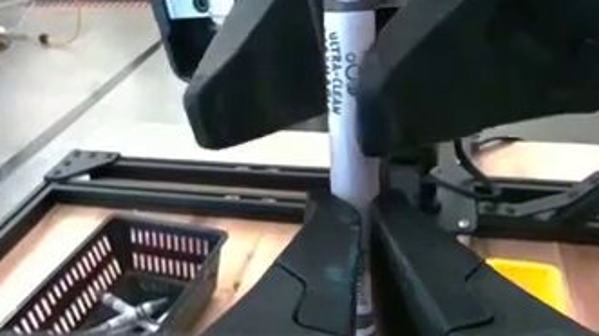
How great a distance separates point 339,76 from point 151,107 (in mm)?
2974

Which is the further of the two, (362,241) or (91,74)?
(91,74)

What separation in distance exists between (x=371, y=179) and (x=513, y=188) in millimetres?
498

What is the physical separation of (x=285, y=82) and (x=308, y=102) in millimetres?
11

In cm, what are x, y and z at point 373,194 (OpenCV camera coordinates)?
(1.3, 0.4, 10.0)

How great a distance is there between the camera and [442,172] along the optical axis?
0.552 metres

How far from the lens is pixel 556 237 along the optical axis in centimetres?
51.4

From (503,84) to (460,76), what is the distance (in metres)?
0.018

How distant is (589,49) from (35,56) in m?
4.080

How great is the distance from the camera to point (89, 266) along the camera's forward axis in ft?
1.576

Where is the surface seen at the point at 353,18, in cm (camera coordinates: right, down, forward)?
(0.9, -2.5, 9.5)

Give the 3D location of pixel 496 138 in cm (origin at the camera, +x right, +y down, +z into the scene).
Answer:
(22.9, -3.5, 67.4)

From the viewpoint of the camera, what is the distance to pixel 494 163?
0.629 meters

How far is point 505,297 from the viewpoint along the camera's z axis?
0.066 meters

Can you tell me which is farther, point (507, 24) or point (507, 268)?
point (507, 268)

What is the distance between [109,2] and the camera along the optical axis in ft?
15.503

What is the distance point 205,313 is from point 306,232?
1.351 ft

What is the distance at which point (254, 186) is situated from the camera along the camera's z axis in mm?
620

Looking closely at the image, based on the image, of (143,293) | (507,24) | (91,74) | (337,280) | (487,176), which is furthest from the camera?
(91,74)

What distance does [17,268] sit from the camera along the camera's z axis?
21.25 inches

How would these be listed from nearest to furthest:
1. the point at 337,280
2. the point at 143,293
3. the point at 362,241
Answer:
the point at 337,280, the point at 362,241, the point at 143,293

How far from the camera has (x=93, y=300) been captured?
481 millimetres

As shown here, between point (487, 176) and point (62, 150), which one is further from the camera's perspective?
point (62, 150)
